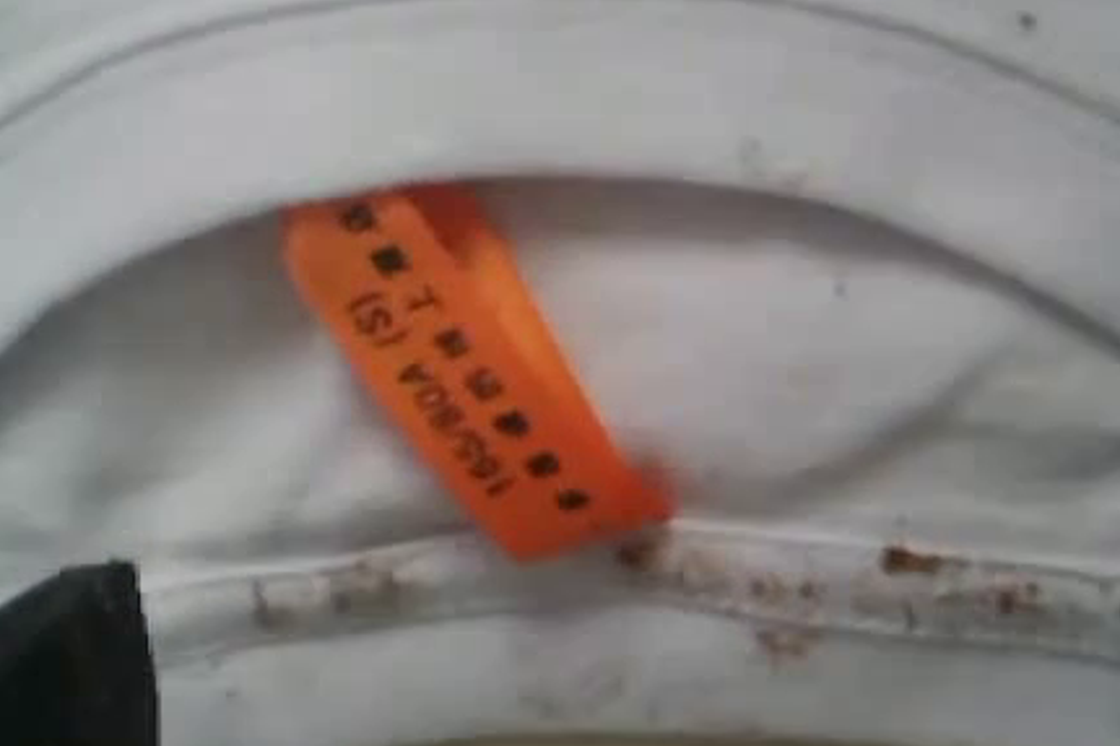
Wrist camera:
Work out how far the orange tag is from the camera's viewpoint. (in metres) Use a full sentence.
Answer:
The orange tag appears at a camera distance of 0.121 m.
Can the hand, opened 0.035 m, get around the orange tag?
Answer:
yes
The orange tag — real length (metres)? Use a full sentence.
Answer:
The longest visible dimension of the orange tag is 0.040 m.
